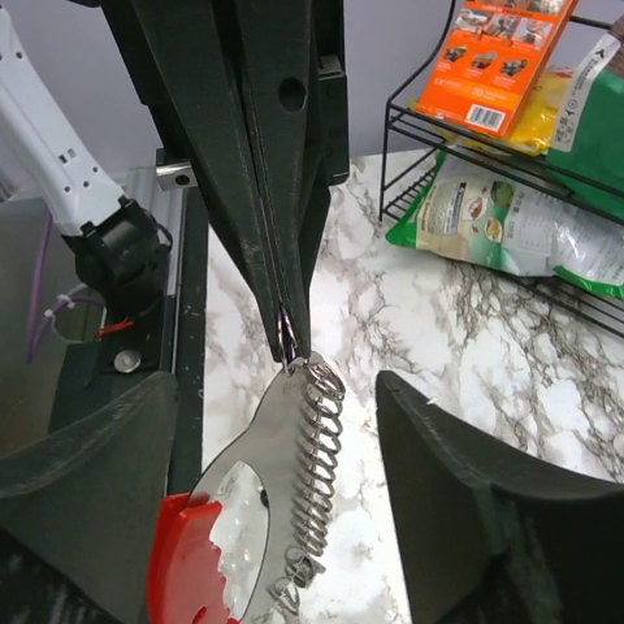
### Figure out whether the red clip @ (180,568) lies left or right of the hand.
Left

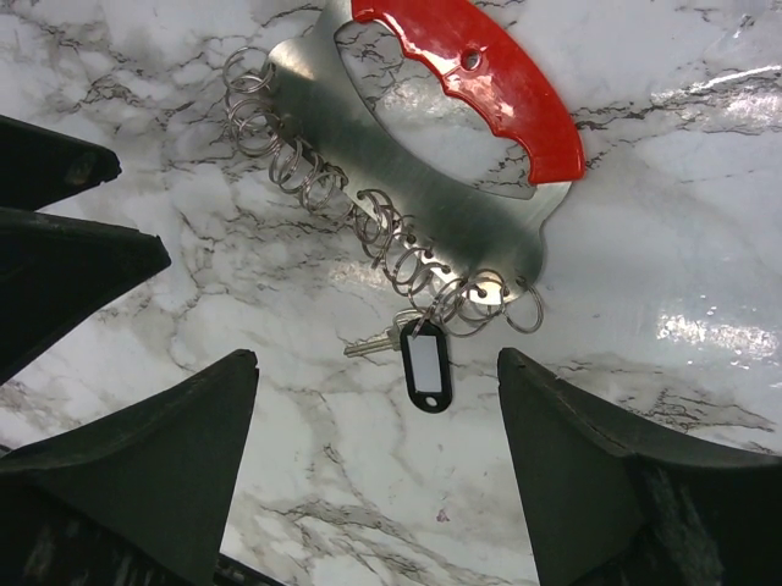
### Figure out whether the red curved handle @ (444,33) lies left or right of the hand.
Right

